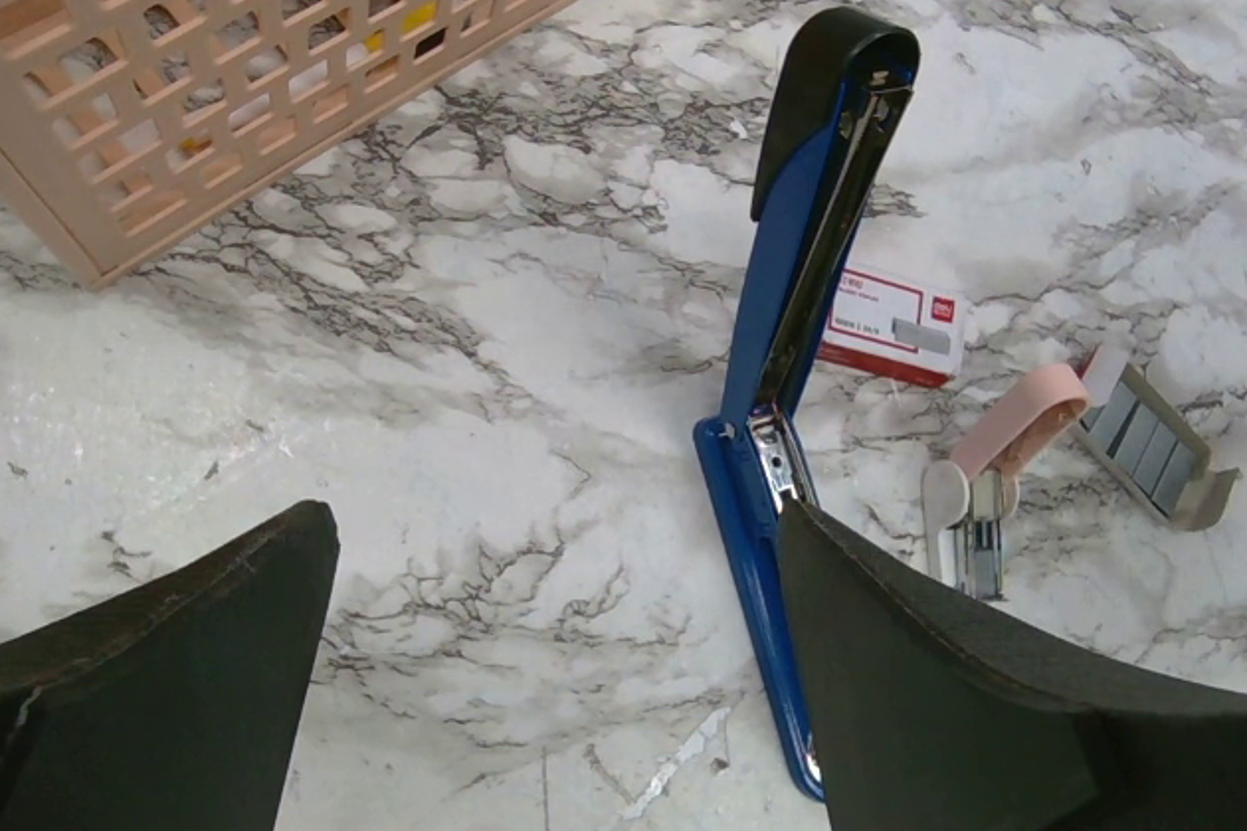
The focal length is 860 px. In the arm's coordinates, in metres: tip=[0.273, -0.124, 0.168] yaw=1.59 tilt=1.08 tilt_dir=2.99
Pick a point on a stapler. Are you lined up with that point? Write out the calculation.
Stapler: pixel (852, 56)
Spot straight below the gripper: (435, 546)
Error right in the picture ≈ 0.077 m
Error up in the picture ≈ 0.113 m
Picture right, in the arm's axes = (cos(yaw), sin(yaw)) = (cos(1.59), sin(1.59)) = (-0.019, 1.000)
Picture up, in the arm's axes = (-sin(yaw), cos(yaw)) = (-1.000, -0.019)
Move = error right × picture right + error up × picture up = 0.077 × (-0.019, 1.000) + 0.113 × (-1.000, -0.019) = (-0.114, 0.075) m
New position = tip + move = (0.273, -0.124) + (-0.114, 0.075) = (0.159, -0.049) m
Distance to move = √((-0.114)² + 0.075²) = 0.136 m
Lined up (within 0.02 m)? 0.136 ≥ 0.02, so no
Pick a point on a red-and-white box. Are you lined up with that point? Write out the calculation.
Red-and-white box: pixel (893, 333)
Spot straight below the gripper: (435, 546)
Error right in the picture ≈ 0.178 m
Error up in the picture ≈ 0.085 m
Picture right, in the arm's axes = (cos(yaw), sin(yaw)) = (cos(1.59), sin(1.59)) = (-0.019, 1.000)
Picture up, in the arm's axes = (-sin(yaw), cos(yaw)) = (-1.000, -0.019)
Move = error right × picture right + error up × picture up = 0.178 × (-0.019, 1.000) + 0.085 × (-1.000, -0.019) = (-0.088, 0.176) m
New position = tip + move = (0.273, -0.124) + (-0.088, 0.176) = (0.185, 0.052) m
Distance to move = √((-0.088)² + 0.176²) = 0.197 m
Lined up (within 0.02 m)? 0.197 ≥ 0.02, so no
